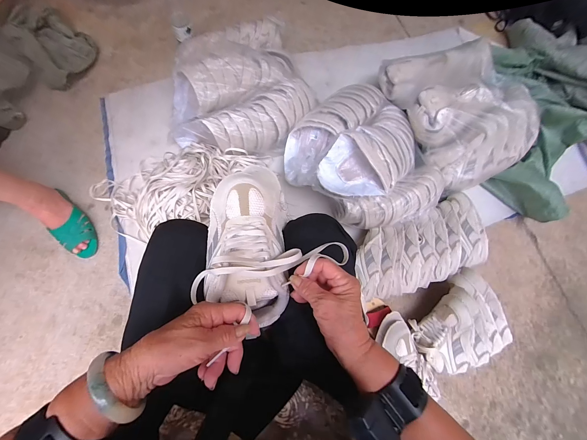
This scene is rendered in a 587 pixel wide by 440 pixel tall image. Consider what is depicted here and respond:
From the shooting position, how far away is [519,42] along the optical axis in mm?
1026

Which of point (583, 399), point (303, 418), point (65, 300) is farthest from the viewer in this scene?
point (583, 399)

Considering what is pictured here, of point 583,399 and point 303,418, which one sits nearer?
point 303,418

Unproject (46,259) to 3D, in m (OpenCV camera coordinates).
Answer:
(-0.727, 0.116, 0.736)

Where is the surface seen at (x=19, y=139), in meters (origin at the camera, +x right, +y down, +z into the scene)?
(-0.877, -0.256, 0.800)

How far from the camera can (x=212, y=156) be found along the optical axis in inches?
29.34

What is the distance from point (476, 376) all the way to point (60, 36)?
1.746 m

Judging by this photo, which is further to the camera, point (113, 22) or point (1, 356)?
point (113, 22)

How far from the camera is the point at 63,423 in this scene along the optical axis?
0.199 meters

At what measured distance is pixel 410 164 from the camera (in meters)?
0.717

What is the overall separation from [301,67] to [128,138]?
666 millimetres

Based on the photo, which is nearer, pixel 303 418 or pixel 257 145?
pixel 303 418

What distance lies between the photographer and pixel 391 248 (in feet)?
2.268

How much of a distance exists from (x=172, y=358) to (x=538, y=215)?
1.060 m

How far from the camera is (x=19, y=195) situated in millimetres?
638

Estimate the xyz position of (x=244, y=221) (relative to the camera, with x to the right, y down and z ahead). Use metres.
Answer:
(-0.070, 0.002, 0.354)

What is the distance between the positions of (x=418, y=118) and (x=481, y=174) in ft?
0.853

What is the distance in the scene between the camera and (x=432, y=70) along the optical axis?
74.7 cm

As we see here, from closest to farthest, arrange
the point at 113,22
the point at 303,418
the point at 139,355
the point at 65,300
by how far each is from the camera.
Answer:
the point at 139,355 < the point at 303,418 < the point at 65,300 < the point at 113,22

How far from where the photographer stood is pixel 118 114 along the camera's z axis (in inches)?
33.29

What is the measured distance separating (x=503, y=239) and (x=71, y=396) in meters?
1.128

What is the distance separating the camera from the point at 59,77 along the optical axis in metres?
0.803

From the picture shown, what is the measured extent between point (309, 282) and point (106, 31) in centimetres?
124.2
